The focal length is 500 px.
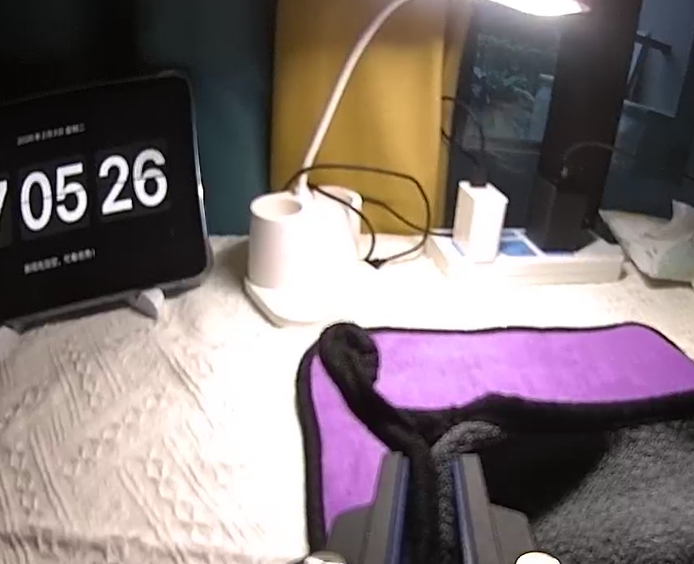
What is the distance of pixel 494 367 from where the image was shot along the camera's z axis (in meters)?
0.31

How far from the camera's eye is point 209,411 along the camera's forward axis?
0.907 feet

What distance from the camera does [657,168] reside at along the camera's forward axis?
1952mm

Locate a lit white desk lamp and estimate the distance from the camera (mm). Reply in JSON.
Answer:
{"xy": [308, 262], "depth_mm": 380}

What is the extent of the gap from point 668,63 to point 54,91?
2.42 metres

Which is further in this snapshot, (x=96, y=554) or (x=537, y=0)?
(x=537, y=0)

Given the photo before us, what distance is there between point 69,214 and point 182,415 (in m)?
0.20

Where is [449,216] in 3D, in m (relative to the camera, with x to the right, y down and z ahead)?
(0.098, -0.065, 0.476)

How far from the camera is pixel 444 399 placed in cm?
28.7

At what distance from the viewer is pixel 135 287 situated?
36.7 cm

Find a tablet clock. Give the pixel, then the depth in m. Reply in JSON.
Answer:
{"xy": [65, 204], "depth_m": 0.346}

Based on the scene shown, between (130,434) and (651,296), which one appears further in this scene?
(651,296)

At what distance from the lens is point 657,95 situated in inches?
75.36

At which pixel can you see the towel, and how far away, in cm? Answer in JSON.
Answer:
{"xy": [510, 367], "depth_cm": 31.4}

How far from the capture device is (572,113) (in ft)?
1.75

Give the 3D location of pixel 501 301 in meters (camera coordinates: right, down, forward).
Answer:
(0.126, 0.014, 0.393)

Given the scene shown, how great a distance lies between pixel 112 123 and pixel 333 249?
21.4 centimetres

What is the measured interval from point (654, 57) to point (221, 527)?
2559mm

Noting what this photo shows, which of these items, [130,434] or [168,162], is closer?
[130,434]

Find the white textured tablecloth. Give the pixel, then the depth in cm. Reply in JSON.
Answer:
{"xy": [65, 472], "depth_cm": 22.7}

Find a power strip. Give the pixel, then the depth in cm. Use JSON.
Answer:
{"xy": [534, 262], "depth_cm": 41.9}

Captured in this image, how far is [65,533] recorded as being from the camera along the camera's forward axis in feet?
0.63
